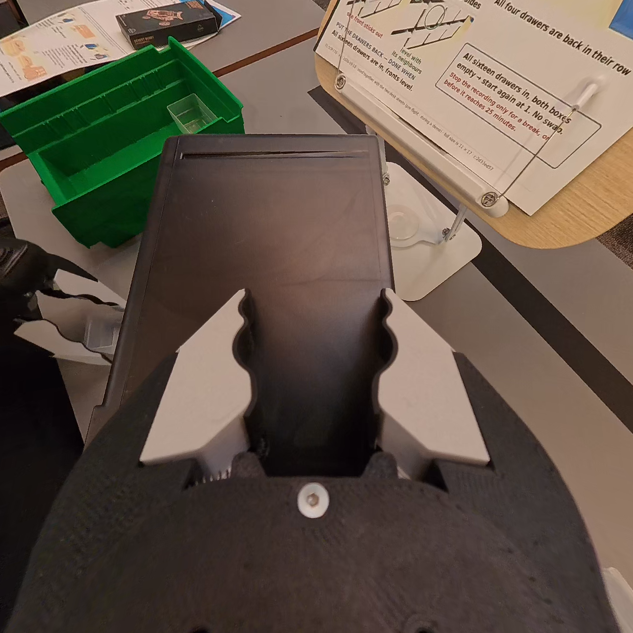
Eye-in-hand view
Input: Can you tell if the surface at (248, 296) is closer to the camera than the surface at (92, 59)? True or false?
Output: true
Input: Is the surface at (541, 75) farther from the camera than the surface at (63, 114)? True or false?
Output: false
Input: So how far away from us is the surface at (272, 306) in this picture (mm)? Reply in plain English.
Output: 151 mm.
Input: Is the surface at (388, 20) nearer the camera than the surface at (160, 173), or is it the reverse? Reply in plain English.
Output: I'd say the surface at (160, 173).
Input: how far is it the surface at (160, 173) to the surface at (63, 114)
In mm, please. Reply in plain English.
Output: approx 417 mm
